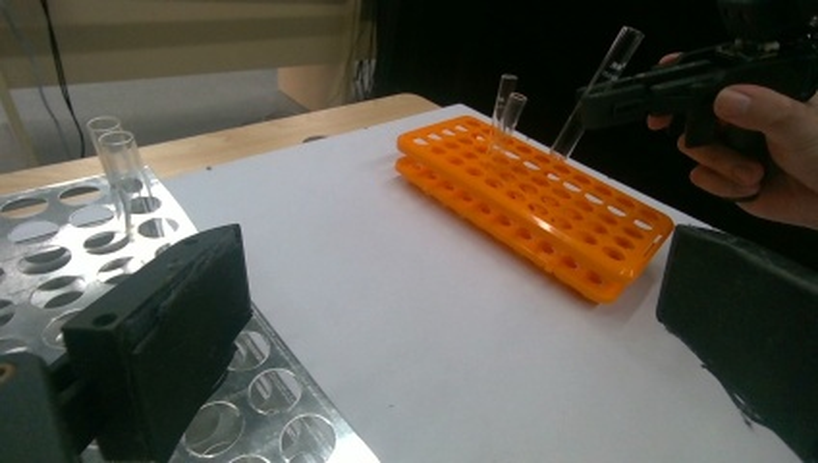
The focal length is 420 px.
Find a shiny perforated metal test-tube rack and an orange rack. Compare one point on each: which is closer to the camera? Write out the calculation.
Shiny perforated metal test-tube rack: at (269, 419), depth ≈ 15.0 cm
Orange rack: at (572, 224), depth ≈ 33.9 cm
Comparison: 15.0 < 33.9
Answer: shiny perforated metal test-tube rack
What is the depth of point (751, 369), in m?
0.07
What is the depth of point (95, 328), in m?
0.06
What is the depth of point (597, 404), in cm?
26.6
